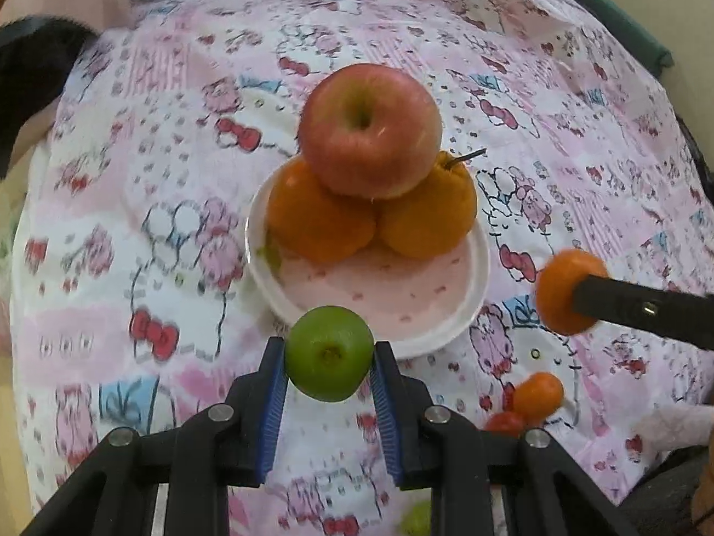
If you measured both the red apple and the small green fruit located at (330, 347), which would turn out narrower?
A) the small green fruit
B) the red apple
A) the small green fruit
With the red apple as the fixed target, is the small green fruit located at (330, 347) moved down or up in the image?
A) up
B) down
A) up
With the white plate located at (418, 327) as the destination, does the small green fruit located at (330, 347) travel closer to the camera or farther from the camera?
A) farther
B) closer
A) farther
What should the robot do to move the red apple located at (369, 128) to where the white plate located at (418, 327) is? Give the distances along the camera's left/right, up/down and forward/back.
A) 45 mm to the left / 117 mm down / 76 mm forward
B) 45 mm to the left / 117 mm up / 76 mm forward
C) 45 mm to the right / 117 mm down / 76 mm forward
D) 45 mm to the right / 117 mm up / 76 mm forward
C) 45 mm to the right / 117 mm down / 76 mm forward
